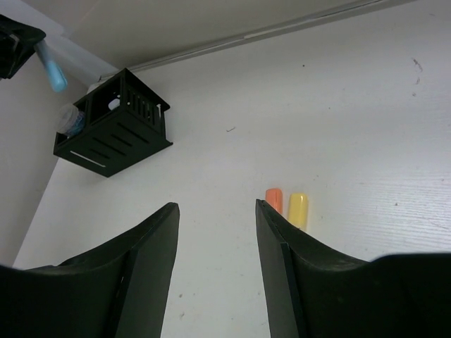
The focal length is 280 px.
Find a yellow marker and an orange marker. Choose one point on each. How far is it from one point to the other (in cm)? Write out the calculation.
Yellow marker: at (298, 208), depth ≈ 36.4 cm
Orange marker: at (275, 197), depth ≈ 38.8 cm
Difference in the image plane ≈ 2.9 cm
Depth difference = 38.8 - 36.4 = 2.4 cm
Distance = sqrt(difference in the image plane^2 + depth difference^2) = sqrt(2.9^2 + 2.4^2) = 3.8 cm
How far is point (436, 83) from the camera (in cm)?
35.6
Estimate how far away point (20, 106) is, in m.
0.76
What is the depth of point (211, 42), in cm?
65.3
